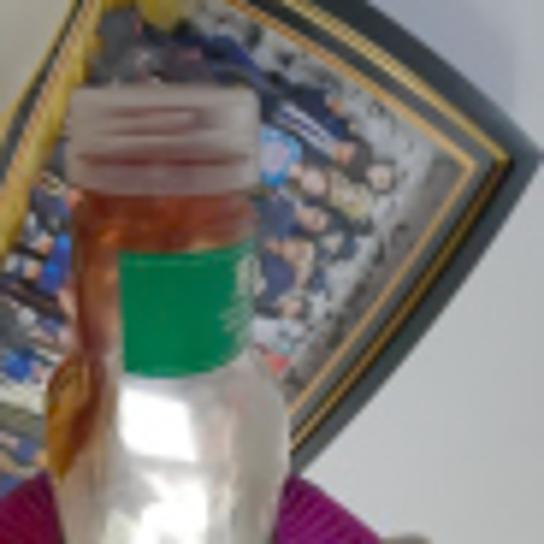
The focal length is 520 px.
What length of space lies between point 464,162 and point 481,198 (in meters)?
0.03

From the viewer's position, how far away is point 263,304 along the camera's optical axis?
0.36m

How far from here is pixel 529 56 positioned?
0.35m

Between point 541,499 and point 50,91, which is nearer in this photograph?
point 50,91

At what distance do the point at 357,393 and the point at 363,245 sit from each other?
112 mm

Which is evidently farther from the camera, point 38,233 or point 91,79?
point 38,233

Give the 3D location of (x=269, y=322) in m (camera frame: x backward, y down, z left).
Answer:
(-0.369, 0.036, 0.001)

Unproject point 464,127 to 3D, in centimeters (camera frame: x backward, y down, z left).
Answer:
(-31.0, -9.1, -12.8)

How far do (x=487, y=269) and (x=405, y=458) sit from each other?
21.3 centimetres

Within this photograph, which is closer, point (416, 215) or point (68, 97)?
point (68, 97)

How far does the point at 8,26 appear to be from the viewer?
5.00 inches

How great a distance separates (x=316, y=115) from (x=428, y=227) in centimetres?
11.4

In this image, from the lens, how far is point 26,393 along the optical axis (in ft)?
1.19

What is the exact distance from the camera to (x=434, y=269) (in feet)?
1.16

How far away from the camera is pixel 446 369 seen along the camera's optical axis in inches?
18.08

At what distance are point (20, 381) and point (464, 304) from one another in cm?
37.3

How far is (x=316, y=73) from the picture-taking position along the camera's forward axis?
29.4 cm

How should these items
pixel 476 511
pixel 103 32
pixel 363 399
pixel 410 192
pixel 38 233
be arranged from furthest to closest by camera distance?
pixel 476 511 → pixel 363 399 → pixel 410 192 → pixel 38 233 → pixel 103 32

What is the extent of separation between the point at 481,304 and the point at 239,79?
288 millimetres

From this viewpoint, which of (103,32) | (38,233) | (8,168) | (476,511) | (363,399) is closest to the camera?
(103,32)

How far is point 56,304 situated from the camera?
0.33 meters

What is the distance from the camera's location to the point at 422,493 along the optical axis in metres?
0.53

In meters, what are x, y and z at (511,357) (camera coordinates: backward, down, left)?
(-0.459, 0.081, -0.237)
